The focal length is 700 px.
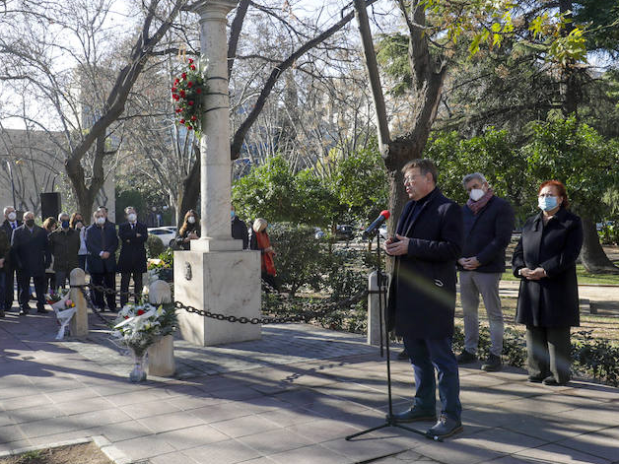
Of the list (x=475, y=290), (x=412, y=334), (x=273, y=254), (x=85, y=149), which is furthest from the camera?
(x=85, y=149)

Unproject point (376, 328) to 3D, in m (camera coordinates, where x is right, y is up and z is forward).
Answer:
(0.85, -1.24, 9.19)

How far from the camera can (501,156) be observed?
700 inches

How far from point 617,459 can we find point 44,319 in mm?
10135

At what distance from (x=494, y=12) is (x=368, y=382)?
4649 mm

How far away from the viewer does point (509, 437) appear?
536 cm

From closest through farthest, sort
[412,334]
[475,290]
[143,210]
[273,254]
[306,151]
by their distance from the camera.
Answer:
[412,334], [475,290], [273,254], [306,151], [143,210]

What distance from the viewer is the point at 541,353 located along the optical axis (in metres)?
7.25

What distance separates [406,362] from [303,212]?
1050 cm

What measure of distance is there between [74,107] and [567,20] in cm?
2004

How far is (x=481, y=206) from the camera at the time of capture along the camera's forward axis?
7628mm

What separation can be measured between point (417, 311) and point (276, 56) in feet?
47.1

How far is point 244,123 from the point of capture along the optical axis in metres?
14.7

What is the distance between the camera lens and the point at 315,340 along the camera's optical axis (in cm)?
969

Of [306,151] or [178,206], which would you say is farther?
[306,151]

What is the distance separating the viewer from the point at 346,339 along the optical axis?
9.80m

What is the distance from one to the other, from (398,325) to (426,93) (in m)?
5.80

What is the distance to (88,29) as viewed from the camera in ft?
70.2

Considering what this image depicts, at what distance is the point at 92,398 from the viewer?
664 centimetres

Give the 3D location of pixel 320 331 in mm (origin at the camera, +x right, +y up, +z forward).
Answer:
(152, -1475, 10526)

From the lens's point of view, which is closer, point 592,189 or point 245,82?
point 592,189

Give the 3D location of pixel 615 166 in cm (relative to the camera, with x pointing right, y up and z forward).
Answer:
(776, 168, 1815)

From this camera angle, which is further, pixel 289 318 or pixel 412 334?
pixel 289 318
